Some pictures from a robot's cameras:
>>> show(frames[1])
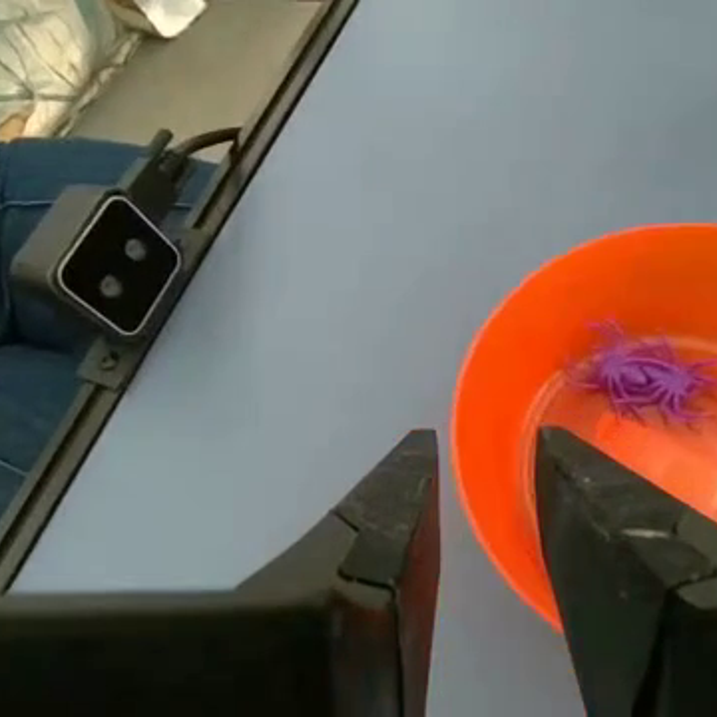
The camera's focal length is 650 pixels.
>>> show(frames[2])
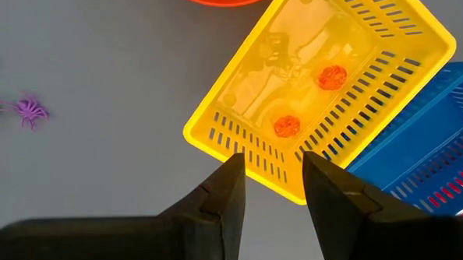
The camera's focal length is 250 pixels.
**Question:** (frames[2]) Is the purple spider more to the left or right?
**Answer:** Left

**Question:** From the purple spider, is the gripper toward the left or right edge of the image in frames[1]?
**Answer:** Left

